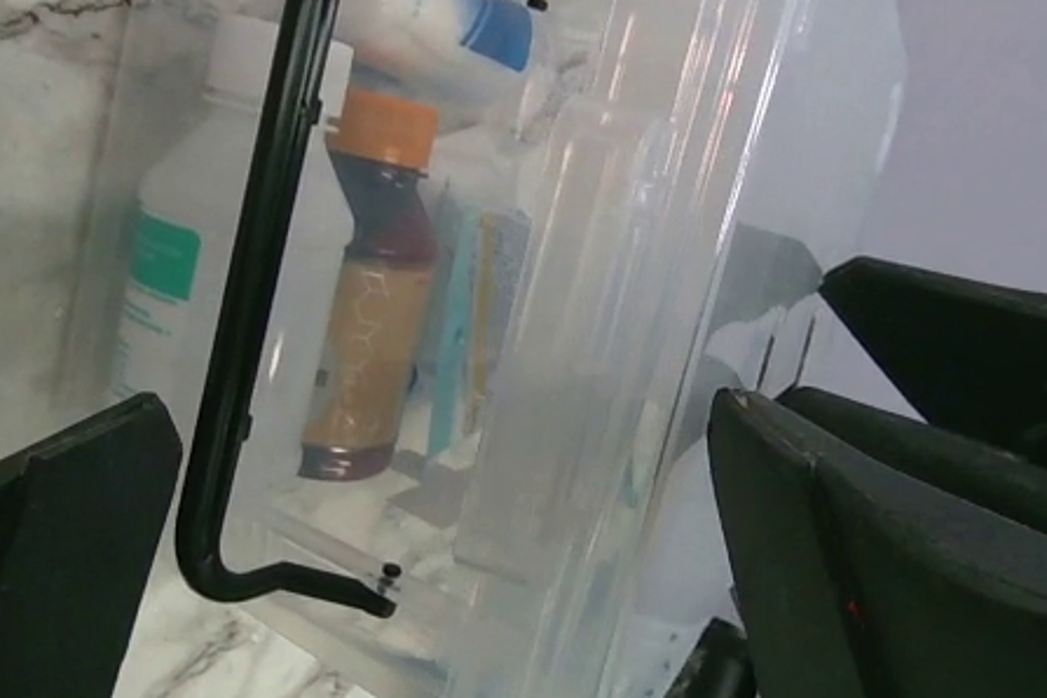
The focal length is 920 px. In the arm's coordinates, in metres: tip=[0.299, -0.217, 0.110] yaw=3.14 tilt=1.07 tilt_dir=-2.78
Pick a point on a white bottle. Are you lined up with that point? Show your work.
White bottle: at (190, 195)
Spot straight below the gripper: (439, 409)
Gap right in the image ≈ 0.018 m (as if seen from straight overhead; perspective puts the point's pixel left of the landing spot)
Gap up in the image ≈ 0.014 m
Image right, in the arm's axes = (cos(yaw), sin(yaw)) = (cos(3.14), sin(3.14)) = (-1.000, 0.002)
Image up, in the arm's axes = (-sin(yaw), cos(yaw)) = (-0.002, -1.000)
Move = gap right × image right + gap up × image up = 0.018 × (-1.000, 0.002) + 0.014 × (-0.002, -1.000) = (-0.018, -0.014) m
New position = tip + move = (0.299, -0.217) + (-0.018, -0.014) = (0.281, -0.231) m
Distance to move = √((-0.018)² + (-0.014)²) = 0.023 m
Lined up (within 0.02 m)? 0.023 ≥ 0.02, so no
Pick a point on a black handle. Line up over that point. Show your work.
Black handle: at (291, 108)
Spot straight below the gripper: (439, 409)
Gap right in the image ≈ -0.010 m
Gap up in the image ≈ 0.052 m
Image right, in the arm's axes = (cos(yaw), sin(yaw)) = (cos(3.14), sin(3.14)) = (-1.000, 0.002)
Image up, in the arm's axes = (-sin(yaw), cos(yaw)) = (-0.002, -1.000)
Move = gap right × image right + gap up × image up = -0.010 × (-1.000, 0.002) + 0.052 × (-0.002, -1.000) = (0.010, -0.052) m
New position = tip + move = (0.299, -0.217) + (0.010, -0.052) = (0.309, -0.269) m
Distance to move = √(0.010² + (-0.052)²) = 0.053 m
Lined up already (within 0.02 m)? 0.053 ≥ 0.02, so no
